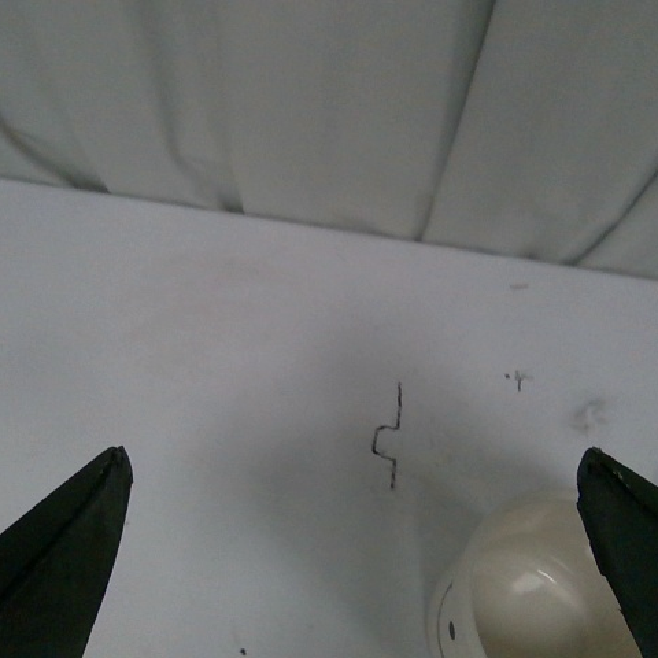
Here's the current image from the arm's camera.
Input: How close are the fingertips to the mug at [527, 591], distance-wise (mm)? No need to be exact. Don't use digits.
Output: two hundred forty-one millimetres
